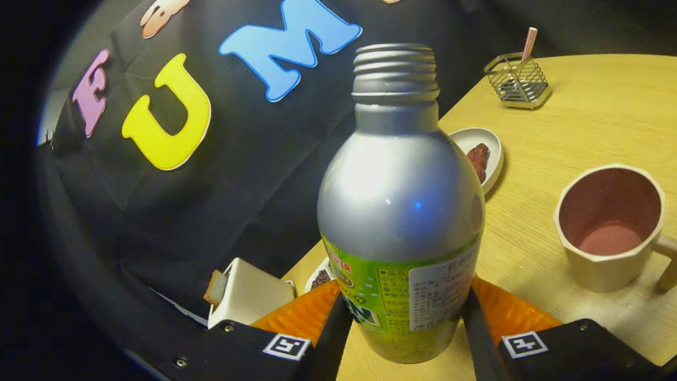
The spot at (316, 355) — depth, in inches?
Approximately 3.1 in.
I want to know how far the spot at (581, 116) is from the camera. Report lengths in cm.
Approximately 24.0 cm.
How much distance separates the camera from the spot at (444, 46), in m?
Approximately 0.592 m.
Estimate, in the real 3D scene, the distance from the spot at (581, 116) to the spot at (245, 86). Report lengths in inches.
Approximately 28.4 in.
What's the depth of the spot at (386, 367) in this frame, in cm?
Approximately 21.4 cm.
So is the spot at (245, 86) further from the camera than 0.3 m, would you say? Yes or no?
Yes.
